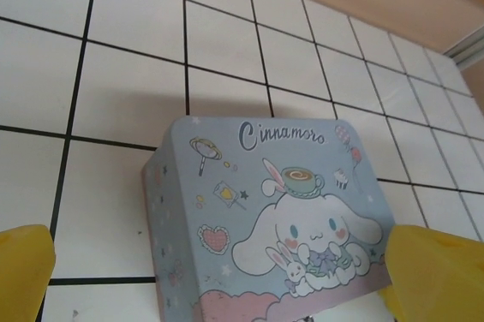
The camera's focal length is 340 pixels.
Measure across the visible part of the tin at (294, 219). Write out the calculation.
Physical size ≈ 18.6 cm
Edges: (148, 219), (392, 219)
Apparent size = 392 - 148 = 244 px
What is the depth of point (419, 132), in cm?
49.1
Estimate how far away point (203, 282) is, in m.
0.17
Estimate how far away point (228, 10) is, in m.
0.43
